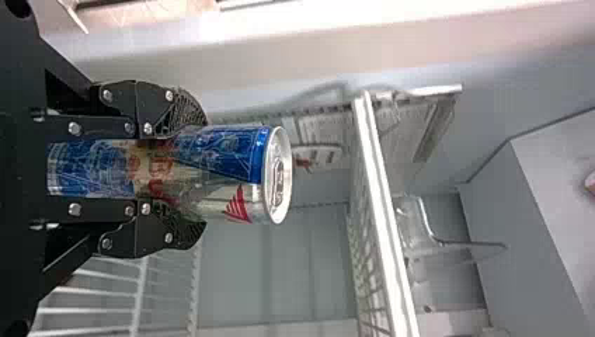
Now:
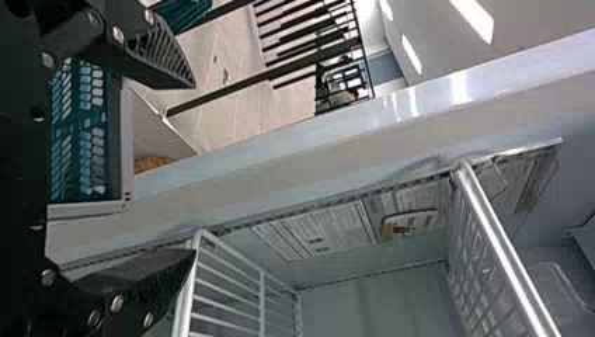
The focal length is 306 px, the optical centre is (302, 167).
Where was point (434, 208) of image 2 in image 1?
[338, 144]
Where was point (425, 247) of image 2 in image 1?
[329, 186]
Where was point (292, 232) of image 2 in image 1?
hidden
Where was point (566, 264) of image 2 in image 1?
[446, 215]
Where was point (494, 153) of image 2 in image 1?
[396, 89]
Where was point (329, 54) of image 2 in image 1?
out of view
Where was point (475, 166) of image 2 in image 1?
[378, 102]
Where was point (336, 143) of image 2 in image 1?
[230, 44]
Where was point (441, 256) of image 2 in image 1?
[345, 197]
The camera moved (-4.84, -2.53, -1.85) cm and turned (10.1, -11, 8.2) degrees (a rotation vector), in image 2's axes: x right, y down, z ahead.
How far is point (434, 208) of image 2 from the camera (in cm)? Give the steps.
In image 1: (338, 144)
Lens distortion: small
Without the rotation = (338, 144) rotated by (-10.1, 11, -8.2) degrees = (400, 189)
Disparity in x = 400 - 434 = -34 px
Pixels from centre = 400 - 302 = 98 px
Depth = (focal length * move right - pixels from centre * move ahead) / disparity = (306 * (-4.84) - 98 * (-1.85)) / (-34) = (-1481.04 - (-181.3)) / (-34) = -1299.74 / (-34) = 38.2 cm
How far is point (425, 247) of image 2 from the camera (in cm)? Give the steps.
In image 1: (329, 186)
Lens distortion: small
Without the rotation = (329, 186) rotated by (-10.1, 11, -8.2) degrees = (398, 234)
Disparity in x = 398 - 425 = -27 px
Pixels from centre = 398 - 302 = 96 px
Depth = (focal length * move right - pixels from centre * move ahead) / disparity = (306 * (-4.84) - 96 * (-1.85)) / (-27) = (-1481.04 - (-177.6)) / (-27) = -1303.44 / (-27) = 48.3 cm
